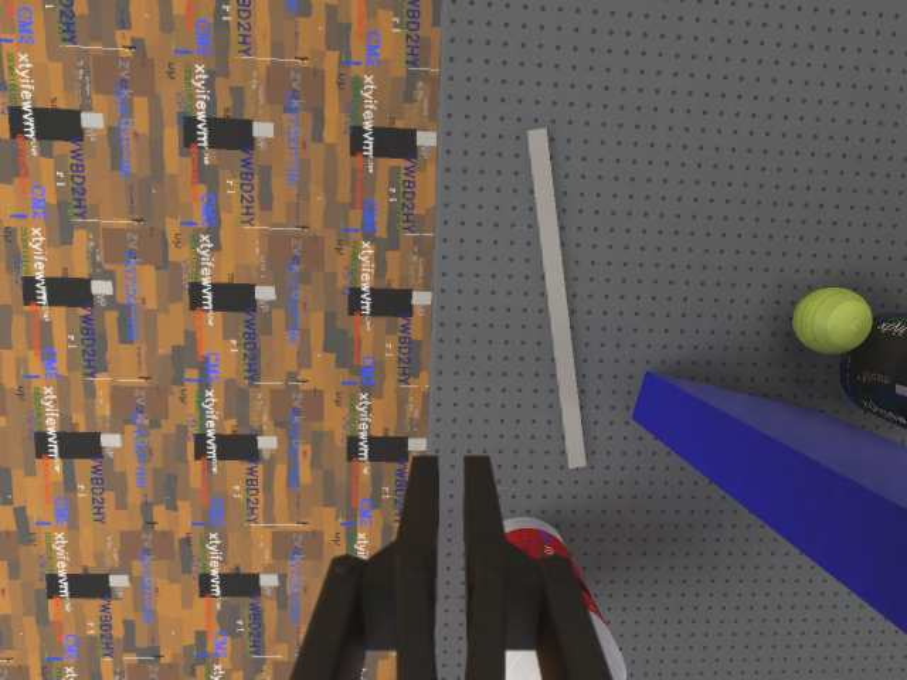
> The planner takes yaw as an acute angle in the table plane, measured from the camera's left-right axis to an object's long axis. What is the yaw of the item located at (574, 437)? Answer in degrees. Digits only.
81
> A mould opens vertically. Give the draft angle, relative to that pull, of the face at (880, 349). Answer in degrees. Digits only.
4
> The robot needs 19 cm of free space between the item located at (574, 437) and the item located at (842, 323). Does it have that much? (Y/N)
N.
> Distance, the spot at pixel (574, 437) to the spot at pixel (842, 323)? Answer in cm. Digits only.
16
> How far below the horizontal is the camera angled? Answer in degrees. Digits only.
80
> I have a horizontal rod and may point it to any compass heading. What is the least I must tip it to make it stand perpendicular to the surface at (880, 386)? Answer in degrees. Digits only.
3
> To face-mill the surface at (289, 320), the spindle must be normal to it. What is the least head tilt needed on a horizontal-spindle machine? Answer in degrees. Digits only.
90
